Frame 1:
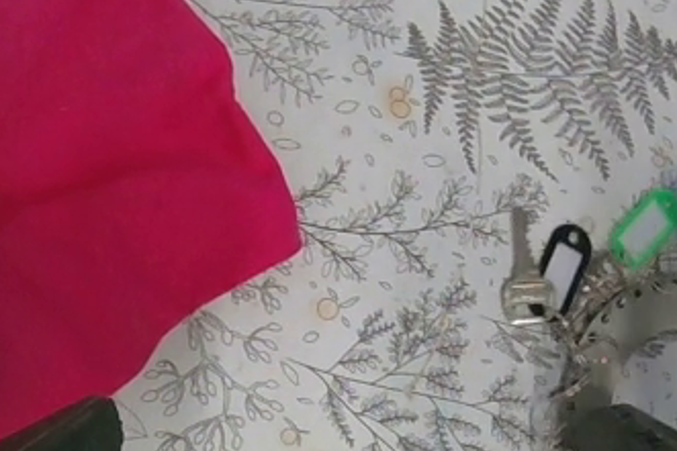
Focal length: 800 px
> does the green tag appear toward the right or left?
right
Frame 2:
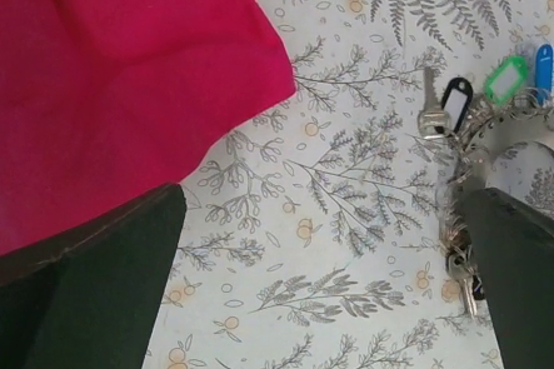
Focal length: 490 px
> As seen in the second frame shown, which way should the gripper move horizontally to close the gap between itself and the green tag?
right
